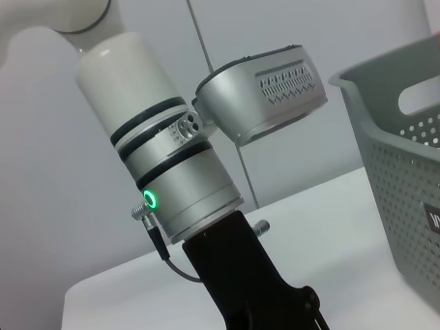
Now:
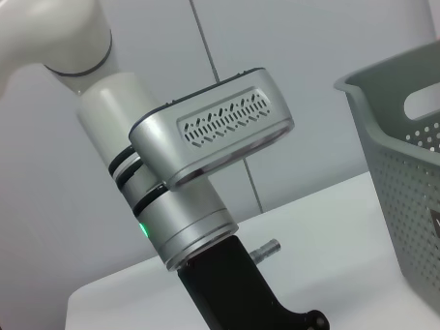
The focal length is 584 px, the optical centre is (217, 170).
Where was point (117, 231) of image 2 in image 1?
[113, 227]
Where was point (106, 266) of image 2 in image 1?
[103, 262]
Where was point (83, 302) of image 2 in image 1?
[80, 297]
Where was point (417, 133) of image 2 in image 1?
[411, 127]
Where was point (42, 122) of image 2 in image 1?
[38, 118]
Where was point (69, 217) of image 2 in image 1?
[65, 213]
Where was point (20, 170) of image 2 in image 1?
[17, 166]
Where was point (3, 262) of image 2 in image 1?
[0, 258]
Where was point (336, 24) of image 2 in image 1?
[331, 20]
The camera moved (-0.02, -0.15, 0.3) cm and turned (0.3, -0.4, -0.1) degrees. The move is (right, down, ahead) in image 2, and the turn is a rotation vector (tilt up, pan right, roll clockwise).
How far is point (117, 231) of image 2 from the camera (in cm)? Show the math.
Match in image 1: (113, 227)
Lens distortion: small
With the camera's turn undone = (113, 227) rotated by (-0.3, 0.4, 0.1) degrees = (117, 230)
Disparity in y = 230 - 231 = -1 px, too small to triangulate
Estimated depth ≈ 77.4 cm
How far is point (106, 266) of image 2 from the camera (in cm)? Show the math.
Match in image 1: (103, 262)
Lens distortion: small
With the camera's turn undone = (103, 262) rotated by (-0.3, 0.4, 0.1) degrees = (107, 265)
Disparity in x = 107 - 106 = 1 px, too small to triangulate
Estimated depth ≈ 78.1 cm
